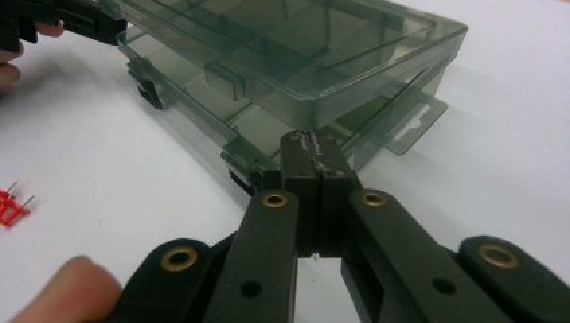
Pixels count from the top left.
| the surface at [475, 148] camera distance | 16.9 centimeters |
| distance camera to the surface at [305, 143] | 10.1 centimeters |
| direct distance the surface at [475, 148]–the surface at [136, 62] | 22.2 centimeters |
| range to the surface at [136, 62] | 19.8 centimeters |
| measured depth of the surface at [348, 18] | 20.2 centimeters |
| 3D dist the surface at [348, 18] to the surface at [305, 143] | 14.2 centimeters |
